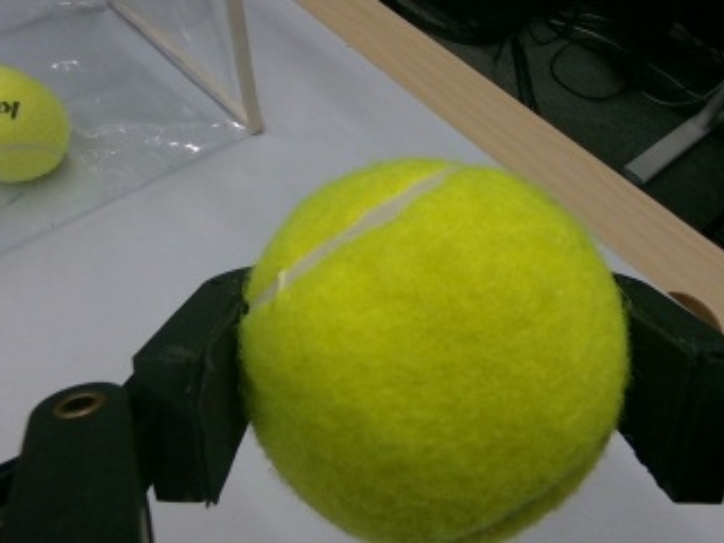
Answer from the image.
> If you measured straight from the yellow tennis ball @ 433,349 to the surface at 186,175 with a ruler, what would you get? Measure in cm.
30.8 centimeters.
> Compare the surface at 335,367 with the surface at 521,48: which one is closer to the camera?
The surface at 335,367.
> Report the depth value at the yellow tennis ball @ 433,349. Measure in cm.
6.6 centimeters.
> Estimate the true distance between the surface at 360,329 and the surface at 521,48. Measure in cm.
172.3 centimeters.
